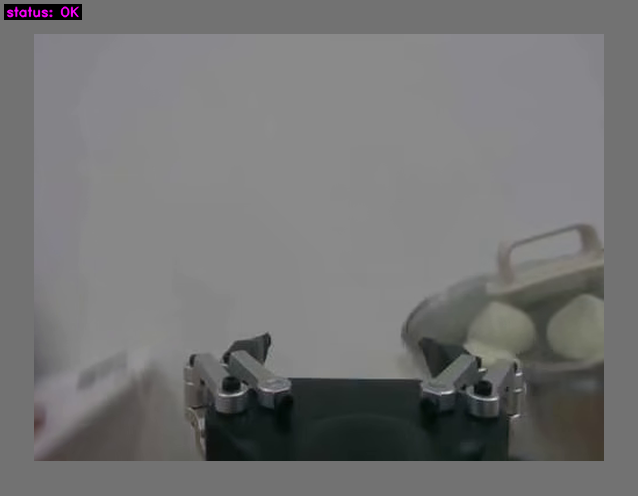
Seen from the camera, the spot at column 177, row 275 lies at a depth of 717 millimetres.
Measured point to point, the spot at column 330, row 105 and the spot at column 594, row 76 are 423 millimetres apart.
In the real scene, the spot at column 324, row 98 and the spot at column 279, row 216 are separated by 219 millimetres, point to point.
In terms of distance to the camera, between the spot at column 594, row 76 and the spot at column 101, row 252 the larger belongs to the spot at column 101, row 252.
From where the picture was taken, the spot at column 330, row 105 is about 657 millimetres away.
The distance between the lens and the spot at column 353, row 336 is 692 millimetres.
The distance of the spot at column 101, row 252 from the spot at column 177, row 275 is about 152 millimetres.
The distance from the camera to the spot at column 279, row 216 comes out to 687 millimetres.
